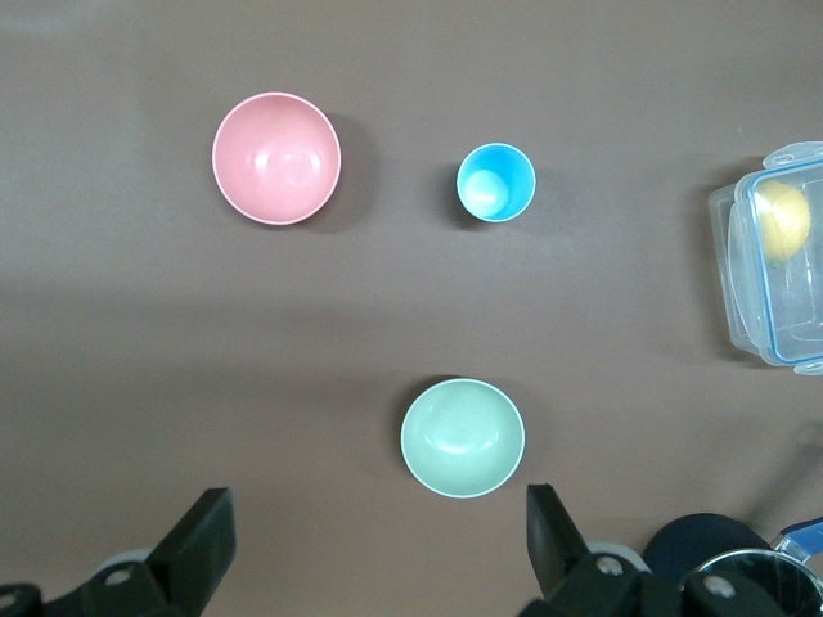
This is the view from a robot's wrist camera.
How much reach is still needed along the approach axis to get level with the pale sage green bowl at [463, 438]? A rough figure will do. -> 41 cm along the approach axis.
Relative to my gripper, is the pale sage green bowl at [463, 438] on the left or the right? -> Right, I think.
